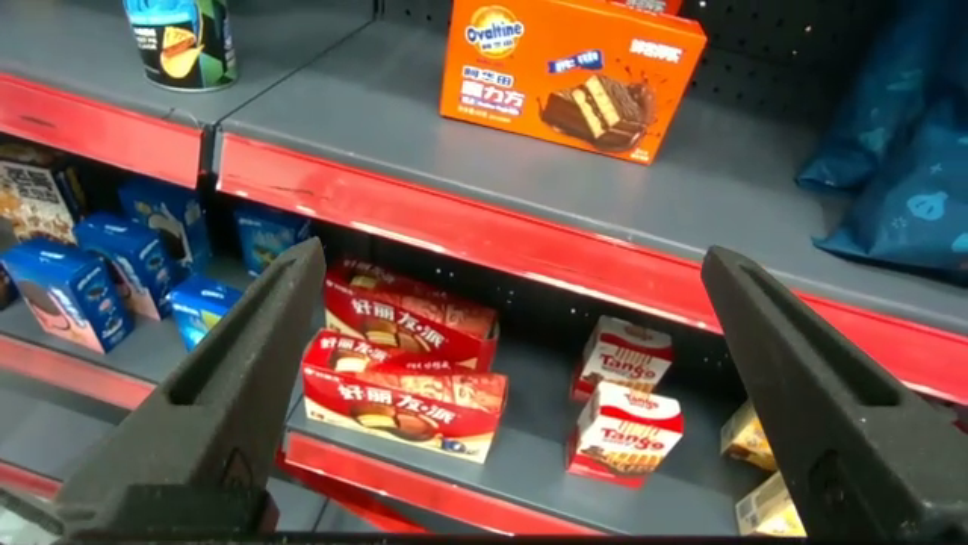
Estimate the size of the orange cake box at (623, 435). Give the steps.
Actual size ≈ 11.3 cm
Opposite edges: (578, 424), (671, 448)
Size in pixels = √((671 - 578)² + (448 - 424)²) = 96 px
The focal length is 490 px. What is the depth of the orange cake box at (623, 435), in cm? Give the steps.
Distance = focal length × actual size / size in pixels = 490 × 11.3 / 96 = 57.7 cm
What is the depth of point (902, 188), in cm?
31.5
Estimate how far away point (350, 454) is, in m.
0.60
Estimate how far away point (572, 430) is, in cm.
63.8
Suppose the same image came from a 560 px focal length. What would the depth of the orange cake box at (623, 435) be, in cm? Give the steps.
Distance = focal length × actual size / size in pixels = 560 × 11.3 / 96 = 65.9 cm
